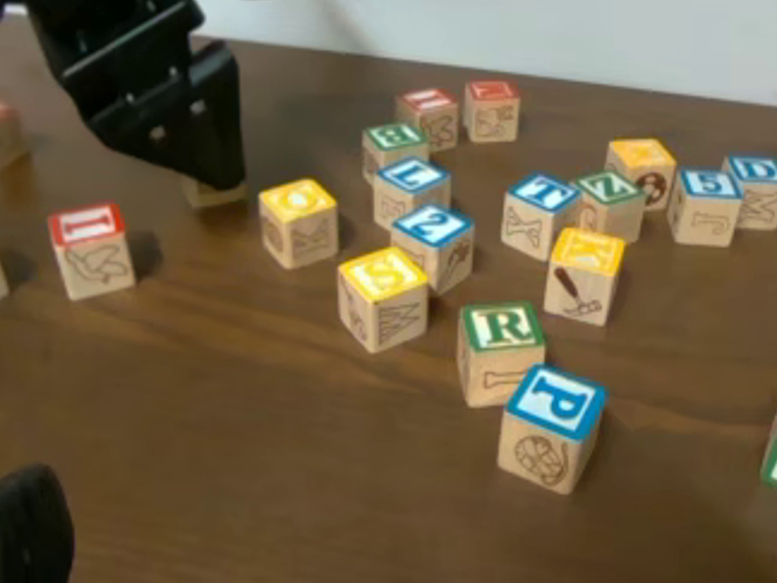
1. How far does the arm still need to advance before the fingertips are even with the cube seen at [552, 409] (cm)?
15.8
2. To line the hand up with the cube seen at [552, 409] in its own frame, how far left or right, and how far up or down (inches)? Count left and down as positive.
(-1.4, 3.8)
